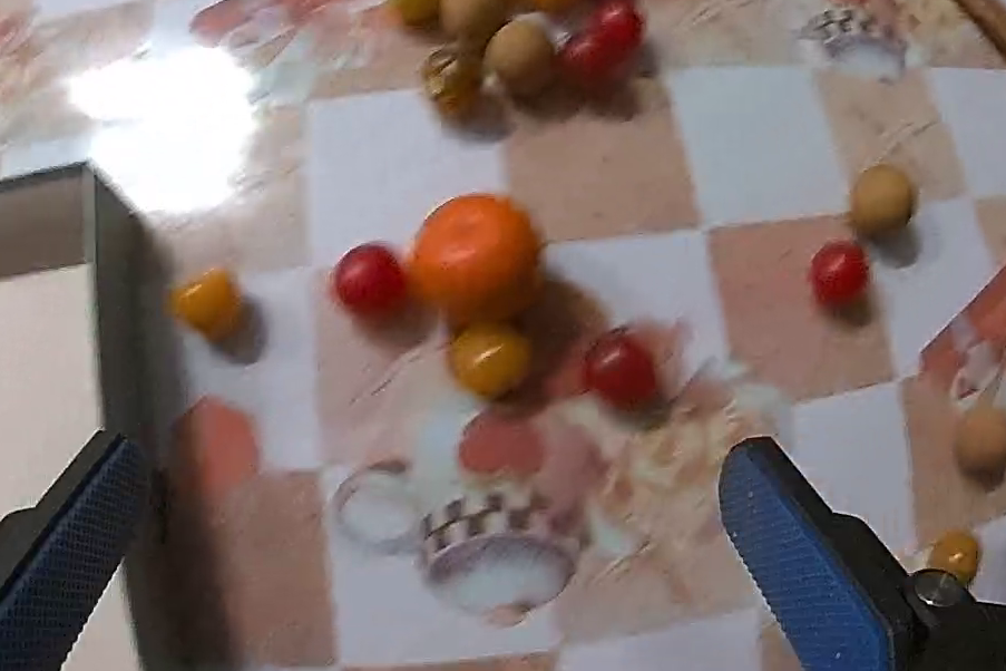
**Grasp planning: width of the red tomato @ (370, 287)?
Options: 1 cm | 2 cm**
2 cm

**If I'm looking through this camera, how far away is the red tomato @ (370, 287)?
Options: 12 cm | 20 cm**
20 cm

